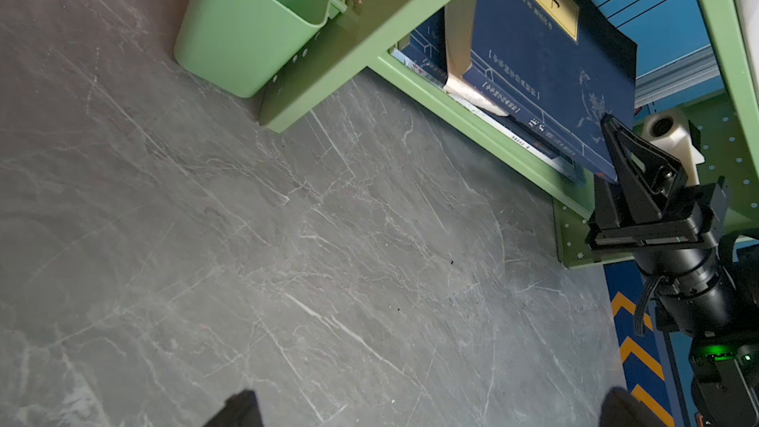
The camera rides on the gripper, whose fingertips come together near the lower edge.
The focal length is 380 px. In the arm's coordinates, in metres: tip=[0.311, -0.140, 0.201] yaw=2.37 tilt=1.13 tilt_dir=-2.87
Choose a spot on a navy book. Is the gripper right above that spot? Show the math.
Navy book: pixel (538, 51)
Where the gripper would land: (182, 397)
Offset right in the image ≈ 0.114 m
Offset up in the image ≈ 0.197 m
Image right, in the arm's axes = (cos(yaw), sin(yaw)) = (cos(2.37), sin(2.37)) = (-0.717, 0.697)
Image up, in the arm's axes = (-sin(yaw), cos(yaw)) = (-0.697, -0.717)
Move = offset right × image right + offset up × image up = 0.114 × (-0.717, 0.697) + 0.197 × (-0.697, -0.717) = (-0.219, -0.062) m
Goal = tip + move = (0.311, -0.140) + (-0.219, -0.062) = (0.092, -0.202) m
Length of the move = √((-0.219)² + (-0.062)²) = 0.228 m
Lined up (within 0.02 m)? 0.228 ≥ 0.02, so no
